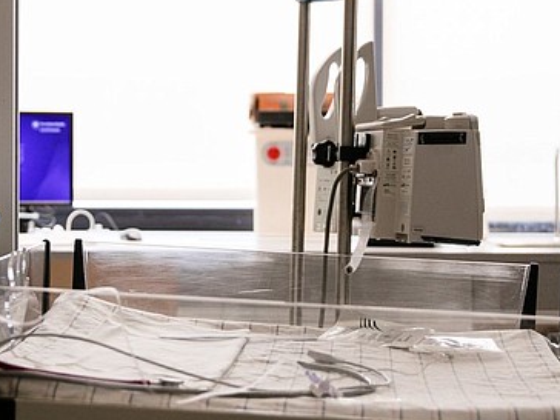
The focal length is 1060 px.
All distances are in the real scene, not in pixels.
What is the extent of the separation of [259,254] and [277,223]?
2.05 m

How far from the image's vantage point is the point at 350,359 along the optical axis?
1338mm

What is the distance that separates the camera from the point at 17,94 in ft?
6.70

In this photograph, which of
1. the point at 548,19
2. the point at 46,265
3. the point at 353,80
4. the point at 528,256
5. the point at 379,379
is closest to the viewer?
the point at 379,379

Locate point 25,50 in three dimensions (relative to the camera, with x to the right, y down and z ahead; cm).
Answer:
(-101, -64, 417)

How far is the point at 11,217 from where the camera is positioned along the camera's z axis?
205cm

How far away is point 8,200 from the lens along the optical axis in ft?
6.69

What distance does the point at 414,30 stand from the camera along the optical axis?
13.9 feet

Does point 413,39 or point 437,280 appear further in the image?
point 413,39

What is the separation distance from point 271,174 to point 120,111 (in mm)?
828

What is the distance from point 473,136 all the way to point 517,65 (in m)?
2.59

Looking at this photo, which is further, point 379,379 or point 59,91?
point 59,91

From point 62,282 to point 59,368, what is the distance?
1.80ft

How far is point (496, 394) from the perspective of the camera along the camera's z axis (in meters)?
1.19

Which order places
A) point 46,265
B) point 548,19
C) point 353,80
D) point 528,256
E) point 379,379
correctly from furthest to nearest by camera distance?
point 548,19 → point 528,256 → point 353,80 → point 46,265 → point 379,379

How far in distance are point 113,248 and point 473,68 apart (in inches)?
110

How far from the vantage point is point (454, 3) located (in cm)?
421

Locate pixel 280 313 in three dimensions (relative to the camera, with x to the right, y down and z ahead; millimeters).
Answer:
(1, 140, 1438)

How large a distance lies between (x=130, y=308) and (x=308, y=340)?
10.0 inches

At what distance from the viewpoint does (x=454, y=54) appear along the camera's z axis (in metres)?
4.22

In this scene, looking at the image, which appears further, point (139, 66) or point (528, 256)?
point (139, 66)

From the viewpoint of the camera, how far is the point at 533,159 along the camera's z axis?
4.23 m

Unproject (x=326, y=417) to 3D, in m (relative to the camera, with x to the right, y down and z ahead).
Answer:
(0.05, 0.22, 1.13)
